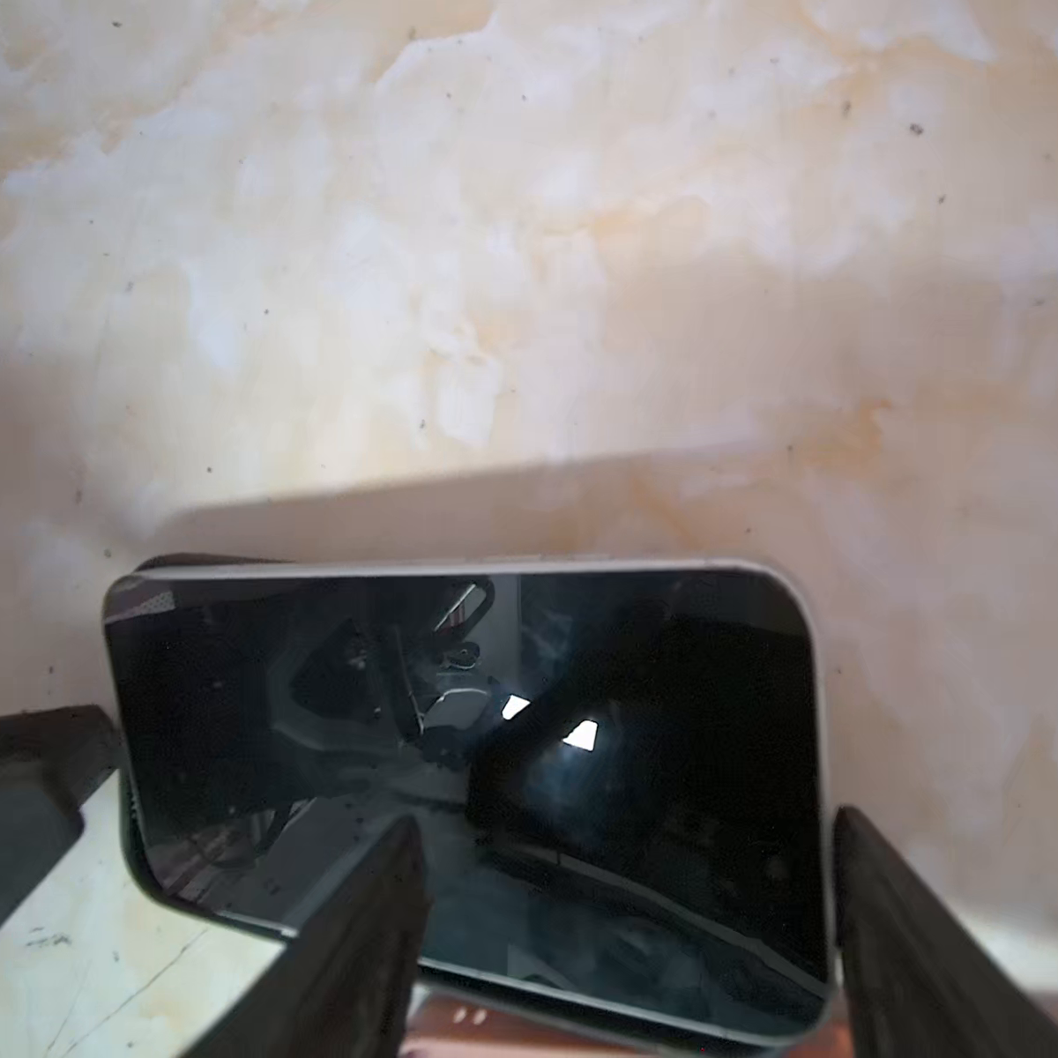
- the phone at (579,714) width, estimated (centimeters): 7.6
